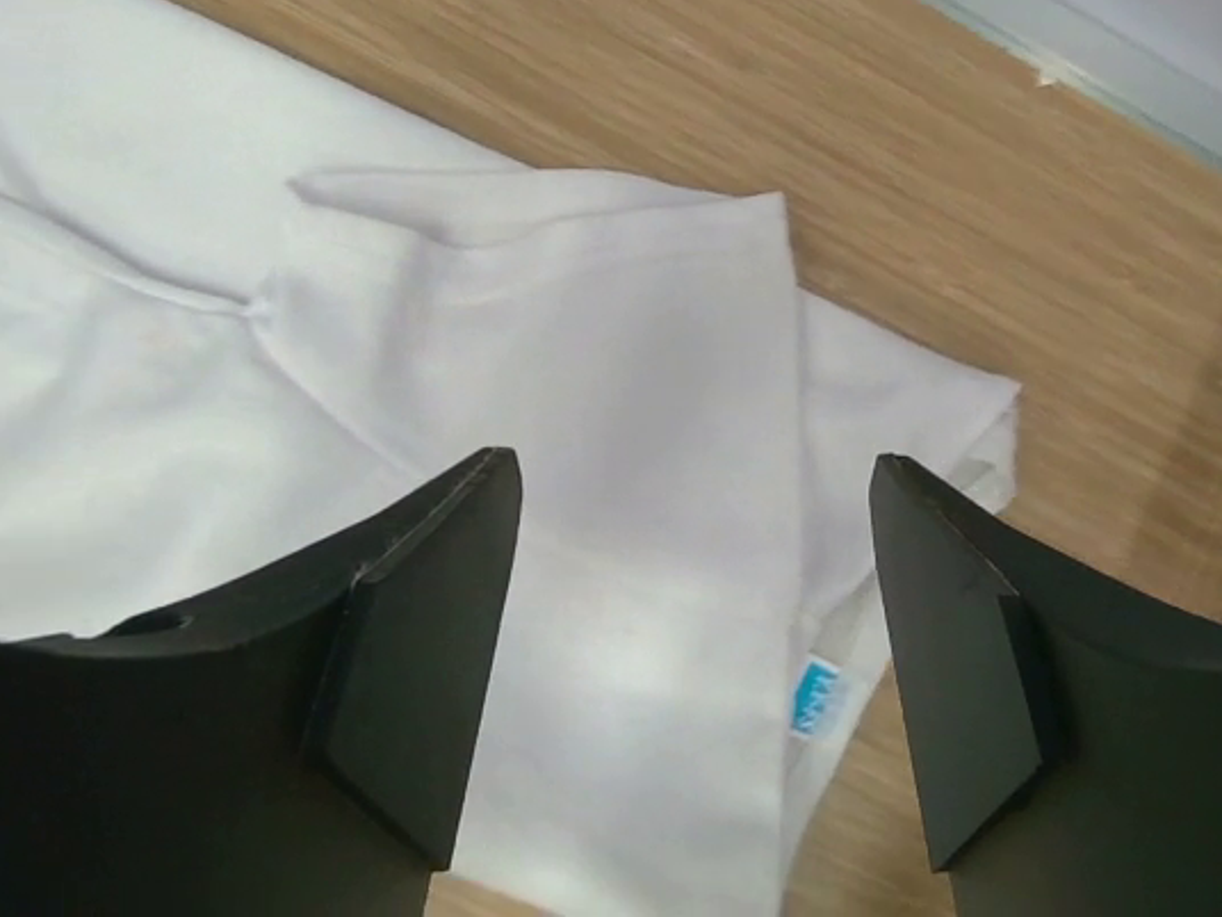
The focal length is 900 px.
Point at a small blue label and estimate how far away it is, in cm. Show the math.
Pixel: (817, 694)
Opposite edges: (798, 732), (829, 664)
Size in pixels = √((829 − 798)² + (732 − 664)²) = 75 px
Actual size ≈ 2.3 cm
Depth = focal length × actual size ÷ size in pixels = 900 × 2.3 ÷ 75 = 27.6 cm
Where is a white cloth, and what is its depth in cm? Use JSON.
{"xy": [607, 325], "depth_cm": 28.3}
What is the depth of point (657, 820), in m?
0.271
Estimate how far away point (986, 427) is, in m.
0.294
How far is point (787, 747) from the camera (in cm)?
27.7
